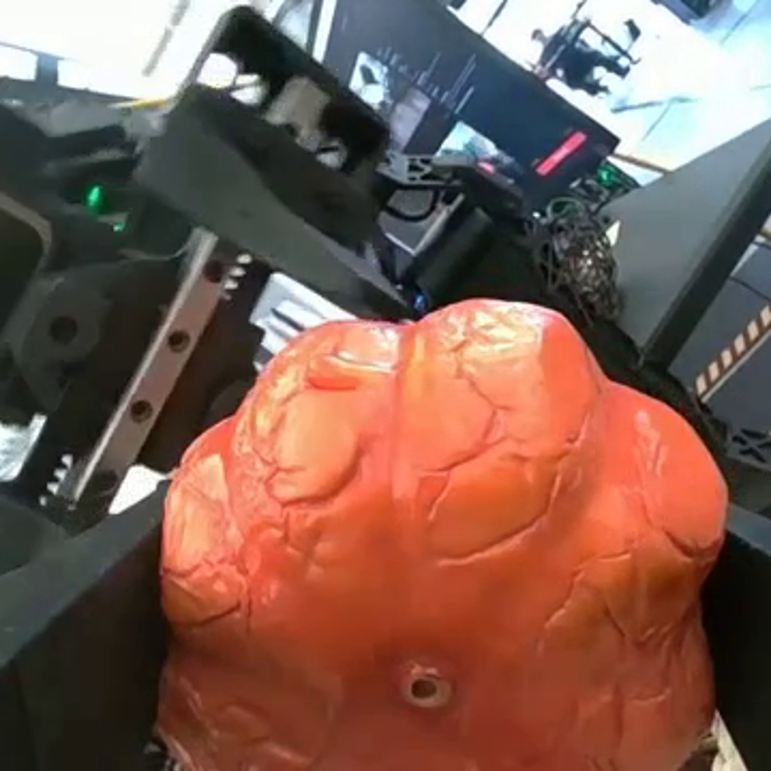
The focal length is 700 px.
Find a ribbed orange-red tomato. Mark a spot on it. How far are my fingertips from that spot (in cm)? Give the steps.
Where the fingertips would meet: at (433, 508), depth: about 10.9 cm
Ribbed orange-red tomato: at (446, 517), depth: about 7.4 cm
Ahead = object depth - fingertip depth = 7.4 - 10.9 = -3.5 cm
Right of the fingertips: about -0.2 cm
Down from the fingertips: about -0.5 cm
Total distance = sqrt(ahead^2 + right^2 + down^2) = sqrt((-3.5)^2 + (-0.2)^2 + (-0.5)^2) = 3.5 cm
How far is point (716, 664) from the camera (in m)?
0.089
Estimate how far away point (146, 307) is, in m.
0.172
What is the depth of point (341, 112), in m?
0.180
